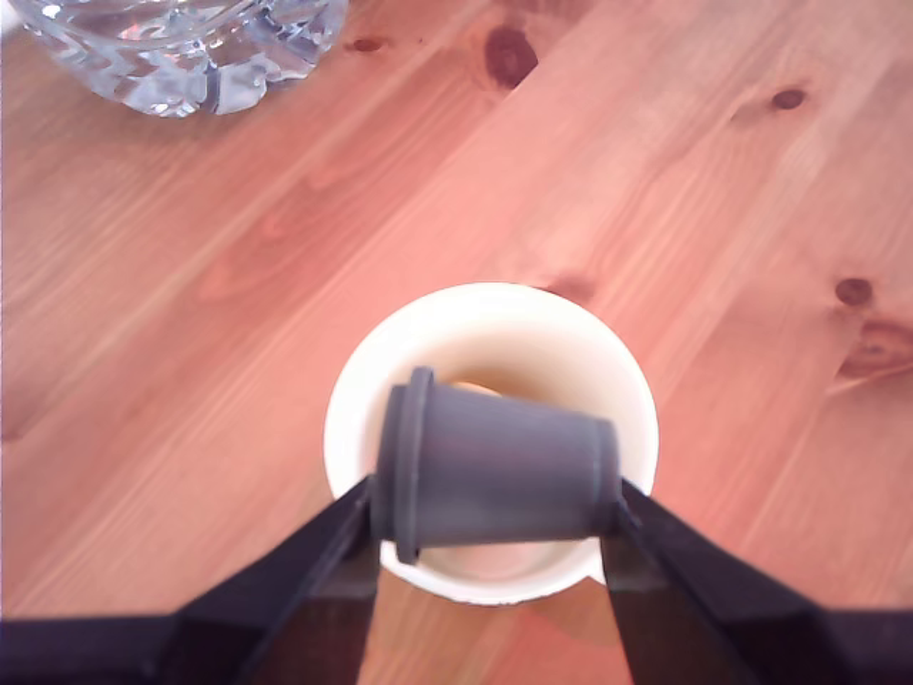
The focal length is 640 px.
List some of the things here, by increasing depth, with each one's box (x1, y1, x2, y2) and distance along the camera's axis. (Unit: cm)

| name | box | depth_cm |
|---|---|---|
| white bowl | [324, 283, 658, 605] | 18.4 |
| clear glass bowl | [11, 0, 347, 117] | 26.7 |

